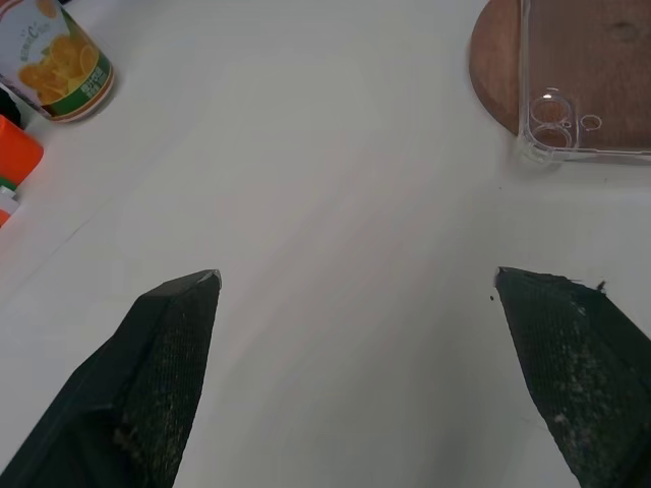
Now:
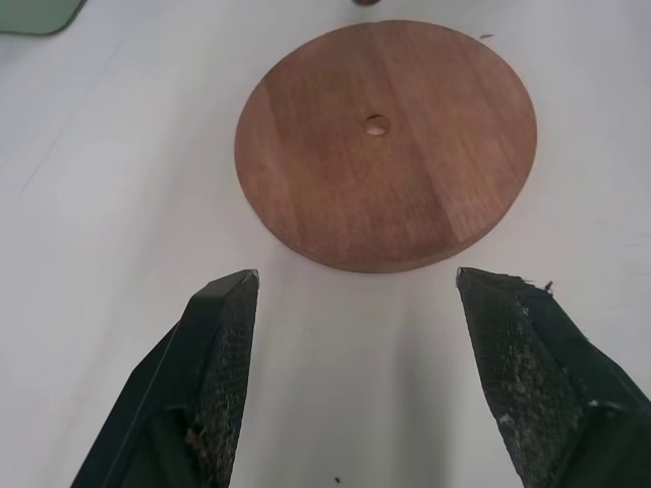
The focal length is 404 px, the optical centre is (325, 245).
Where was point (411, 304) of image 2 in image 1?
[612, 173]
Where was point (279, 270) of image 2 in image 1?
[495, 123]
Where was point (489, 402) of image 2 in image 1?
on the gripper
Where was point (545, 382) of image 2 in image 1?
on the gripper
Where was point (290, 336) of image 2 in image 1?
[492, 170]
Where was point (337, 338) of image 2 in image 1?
[533, 181]
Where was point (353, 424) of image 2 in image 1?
[530, 244]
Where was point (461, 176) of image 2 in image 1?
out of view
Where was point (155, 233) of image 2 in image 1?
[392, 76]
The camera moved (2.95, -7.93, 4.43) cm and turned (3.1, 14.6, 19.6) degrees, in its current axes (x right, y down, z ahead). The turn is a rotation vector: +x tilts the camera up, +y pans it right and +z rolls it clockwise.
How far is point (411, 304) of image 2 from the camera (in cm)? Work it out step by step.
Same point in image 1: (612, 173)
Lens distortion: small
Without the rotation = (612, 173) rotated by (-3.1, -14.6, -19.6) degrees = (447, 139)
Shift in y = 139 − 304 = -165 px
Pixels from centre = 139 − 245 = -106 px
Depth = (focal length × move down − pixels from centre × move ahead) / shift = (404 × (-7.93) − (-106) × 4.43) / (-165) = (-3203.72 − (-469.58)) / (-165) = -2734.14 / (-165) = 16.6 cm
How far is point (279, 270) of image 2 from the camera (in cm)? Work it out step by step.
Same point in image 1: (495, 123)
Lens distortion: small
Without the rotation = (495, 123) rotated by (-3.1, -14.6, -19.6) degrees = (341, 123)
Shift in y = 123 − 270 = -147 px
Pixels from centre = 123 − 245 = -122 px
Depth = (focal length × move down − pixels from centre × move ahead) / shift = (404 × (-7.93) − (-122) × 4.43) / (-147) = (-3203.72 − (-540.46)) / (-147) = -2663.26 / (-147) = 18.1 cm
